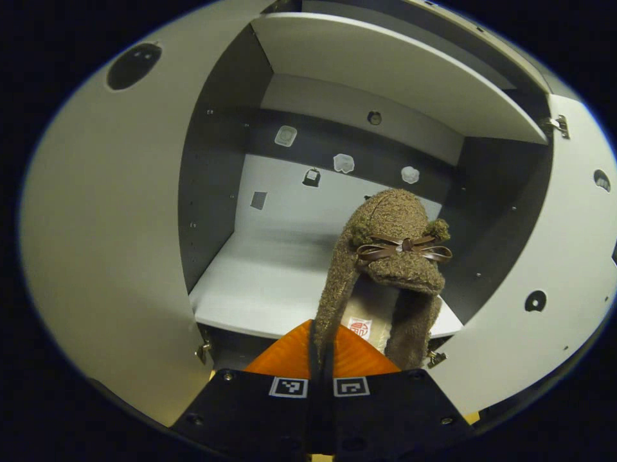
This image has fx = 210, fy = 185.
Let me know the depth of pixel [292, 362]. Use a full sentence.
The camera's distance to pixel [292, 362] comes out to 0.08 metres.

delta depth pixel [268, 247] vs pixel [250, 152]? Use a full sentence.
Along the optical axis, pixel [268, 247] is offset behind pixel [250, 152] by 0.04 metres.

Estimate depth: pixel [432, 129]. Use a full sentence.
The distance between the lens and pixel [432, 129] is 0.23 metres.

